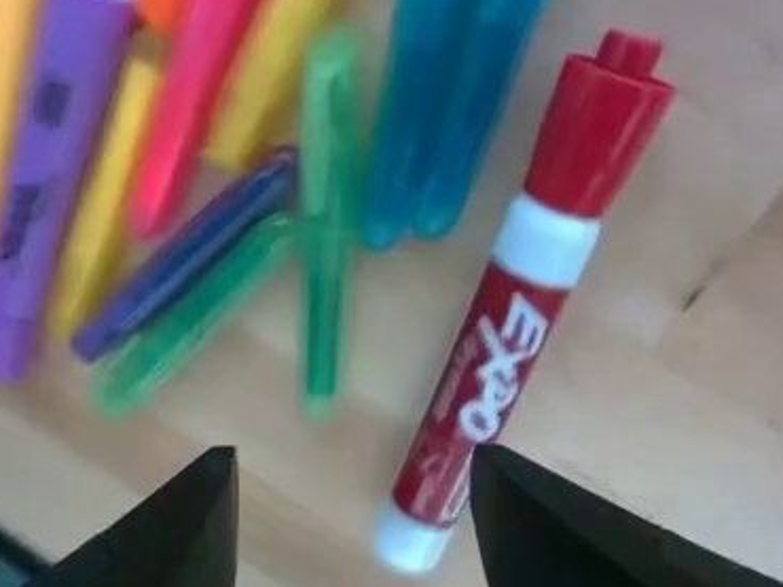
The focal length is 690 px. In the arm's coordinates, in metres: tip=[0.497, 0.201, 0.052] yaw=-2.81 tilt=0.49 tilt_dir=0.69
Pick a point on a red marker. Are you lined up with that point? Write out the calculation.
Red marker: pixel (610, 102)
Spot straight below the gripper: (450, 357)
Offset right in the picture ≈ 0.020 m
Offset up in the picture ≈ 0.052 m
Picture right, in the arm's axes = (cos(yaw), sin(yaw)) = (cos(-2.81), sin(-2.81)) = (-0.946, -0.326)
Picture up, in the arm's axes = (-sin(yaw), cos(yaw)) = (0.326, -0.946)
Move = offset right · picture right + offset up · picture up = 0.020 · (-0.946, -0.326) + 0.052 · (0.326, -0.946) = (-0.002, -0.056) m
Goal = tip + move = (0.497, 0.201) + (-0.002, -0.056) = (0.495, 0.145) m
Distance to move = √((-0.002)² + (-0.056)²) = 0.056 m
Lined up (within 0.02 m)? 0.056 ≥ 0.02, so no
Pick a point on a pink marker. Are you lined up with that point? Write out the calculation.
Pink marker: pixel (202, 58)
Spot straight below the gripper: (450, 357)
Offset right in the picture ≈ -0.059 m
Offset up in the picture ≈ 0.054 m
Picture right, in the arm's axes = (cos(yaw), sin(yaw)) = (cos(-2.81), sin(-2.81)) = (-0.946, -0.326)
Picture up, in the arm's axes = (-sin(yaw), cos(yaw)) = (0.326, -0.946)
Move = offset right · picture right + offset up · picture up = -0.059 · (-0.946, -0.326) + 0.054 · (0.326, -0.946) = (0.073, -0.032) m
Goal = tip + move = (0.497, 0.201) + (0.073, -0.032) = (0.570, 0.169) m
Distance to move = √(0.073² + (-0.032)²) = 0.080 m
Lined up (within 0.02 m)? 0.080 ≥ 0.02, so no
